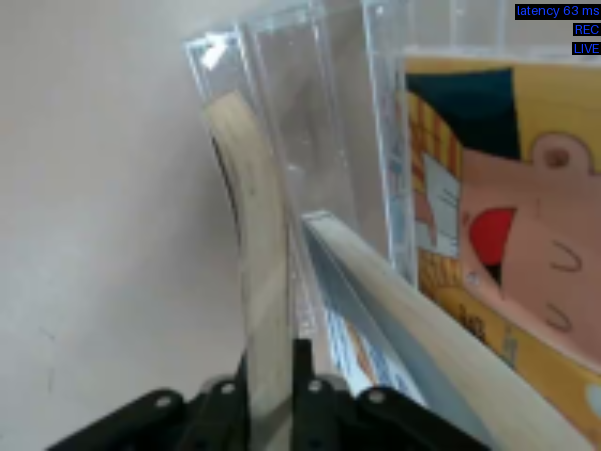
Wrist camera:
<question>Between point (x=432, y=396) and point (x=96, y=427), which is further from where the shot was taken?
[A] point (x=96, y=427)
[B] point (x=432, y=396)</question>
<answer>B</answer>
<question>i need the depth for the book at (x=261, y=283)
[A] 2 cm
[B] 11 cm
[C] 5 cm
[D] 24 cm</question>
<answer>B</answer>
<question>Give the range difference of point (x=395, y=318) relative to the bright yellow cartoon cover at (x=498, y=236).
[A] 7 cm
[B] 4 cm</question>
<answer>B</answer>
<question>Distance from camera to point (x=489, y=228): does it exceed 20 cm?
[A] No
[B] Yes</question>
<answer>A</answer>
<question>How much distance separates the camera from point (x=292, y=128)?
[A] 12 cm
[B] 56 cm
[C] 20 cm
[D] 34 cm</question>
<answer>D</answer>
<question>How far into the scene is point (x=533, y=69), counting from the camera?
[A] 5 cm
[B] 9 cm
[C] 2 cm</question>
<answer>B</answer>
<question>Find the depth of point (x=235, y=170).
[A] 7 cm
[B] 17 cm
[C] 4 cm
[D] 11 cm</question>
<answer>D</answer>
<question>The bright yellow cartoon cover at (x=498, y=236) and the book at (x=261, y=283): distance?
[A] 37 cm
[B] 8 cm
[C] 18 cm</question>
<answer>B</answer>
